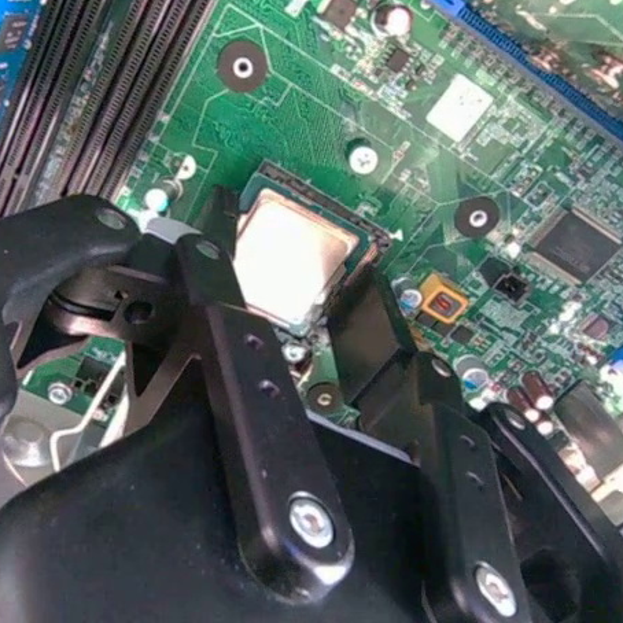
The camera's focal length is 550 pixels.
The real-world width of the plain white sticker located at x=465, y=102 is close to 1.1 centimeters.
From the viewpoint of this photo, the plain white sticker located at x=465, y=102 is 13.5 centimeters away.
